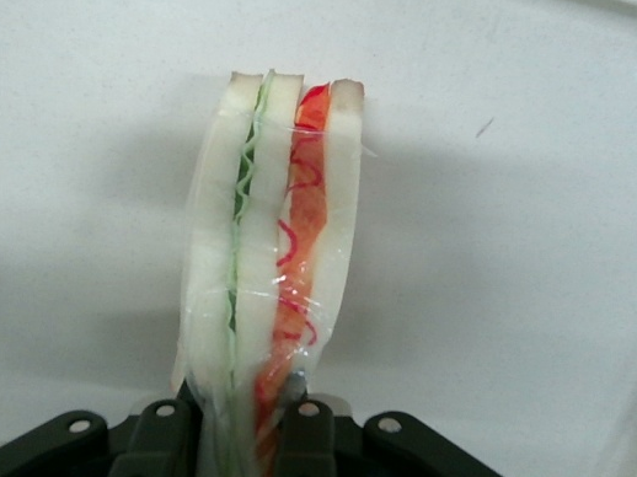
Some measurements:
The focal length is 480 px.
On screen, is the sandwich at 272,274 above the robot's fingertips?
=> Yes.
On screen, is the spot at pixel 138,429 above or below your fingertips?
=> The spot at pixel 138,429 appears below the fingertips in the image.
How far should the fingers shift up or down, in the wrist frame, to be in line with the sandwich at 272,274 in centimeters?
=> Around 4.4 cm up, I think.
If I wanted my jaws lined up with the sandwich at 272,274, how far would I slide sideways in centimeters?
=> It's 0.8 cm right.
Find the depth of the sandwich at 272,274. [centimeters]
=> 12.5 cm, roughly.
